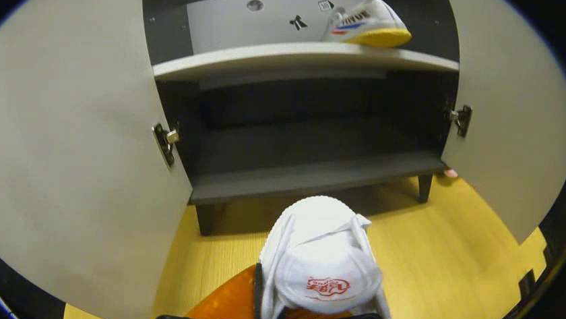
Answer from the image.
What's the straight distance from the spot at (402, 158) over to the spot at (360, 188)? In inches, please.
Answer: Estimated: 5.4 inches.
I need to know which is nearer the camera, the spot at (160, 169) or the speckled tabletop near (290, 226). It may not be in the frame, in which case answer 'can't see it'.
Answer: can't see it
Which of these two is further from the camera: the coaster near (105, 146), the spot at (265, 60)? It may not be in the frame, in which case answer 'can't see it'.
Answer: can't see it
Tell me if the shoe cabinet near (309, 174) is farther away than the spot at (368, 143). Return a boolean. It may not be in the frame, in which case answer 'can't see it'.
Answer: false
